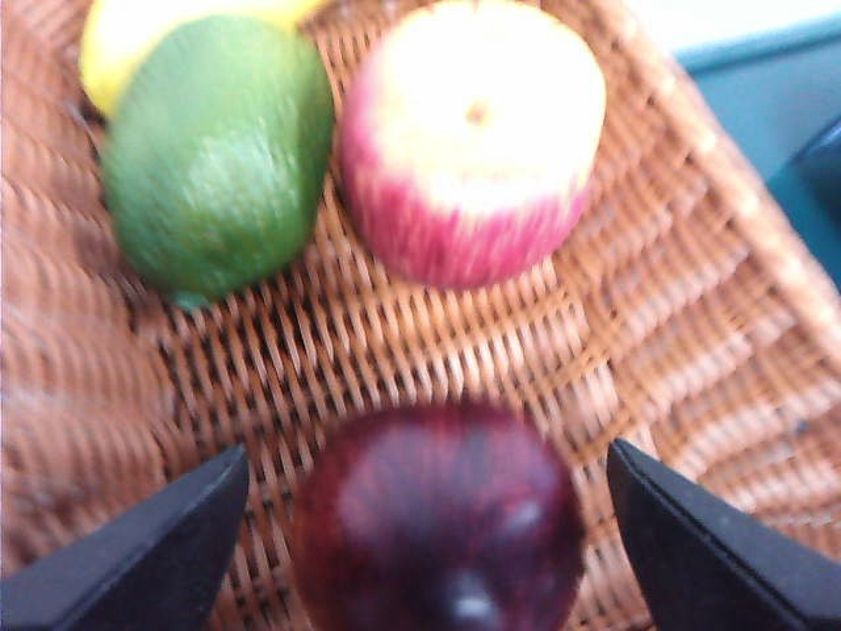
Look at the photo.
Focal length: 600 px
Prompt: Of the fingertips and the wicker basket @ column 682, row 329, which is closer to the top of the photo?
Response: The wicker basket @ column 682, row 329

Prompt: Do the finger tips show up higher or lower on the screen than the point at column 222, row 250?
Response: Lower

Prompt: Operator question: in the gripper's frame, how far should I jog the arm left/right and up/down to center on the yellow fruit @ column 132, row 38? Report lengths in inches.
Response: Left by 3.4 in, up by 3.4 in

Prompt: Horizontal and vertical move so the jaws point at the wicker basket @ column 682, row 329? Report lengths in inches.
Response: Right by 2.8 in, up by 0.3 in

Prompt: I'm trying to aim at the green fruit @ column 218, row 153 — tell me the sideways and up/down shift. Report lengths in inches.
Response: Left by 2.1 in, up by 2.3 in

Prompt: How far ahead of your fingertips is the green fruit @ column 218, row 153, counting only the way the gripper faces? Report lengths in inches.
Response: Roughly 1.7 in

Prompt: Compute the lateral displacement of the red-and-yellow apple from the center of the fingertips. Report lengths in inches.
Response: Right by 0.4 in

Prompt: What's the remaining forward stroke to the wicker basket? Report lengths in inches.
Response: Roughly 2.1 in

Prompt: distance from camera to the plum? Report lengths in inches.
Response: Roughly 4.2 in

